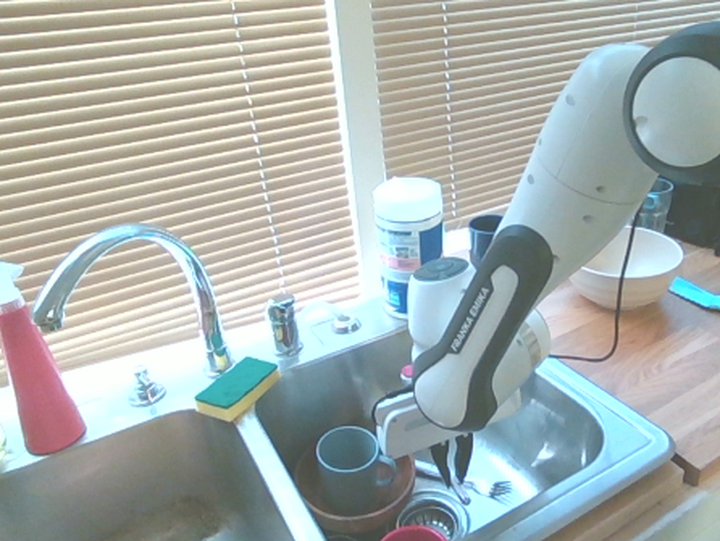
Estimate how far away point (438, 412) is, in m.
0.650
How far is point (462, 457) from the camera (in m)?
0.879
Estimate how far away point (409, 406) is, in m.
0.802
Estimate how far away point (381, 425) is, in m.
0.804
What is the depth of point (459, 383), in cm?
63.0
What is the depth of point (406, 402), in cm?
80.8
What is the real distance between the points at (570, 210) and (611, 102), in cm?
9.9
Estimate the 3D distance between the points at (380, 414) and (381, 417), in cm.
0.5
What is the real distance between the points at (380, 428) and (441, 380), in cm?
21.2
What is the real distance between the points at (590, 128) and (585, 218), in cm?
8.0
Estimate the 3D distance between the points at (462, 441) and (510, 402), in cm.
8.4
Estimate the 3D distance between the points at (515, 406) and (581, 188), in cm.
42.8
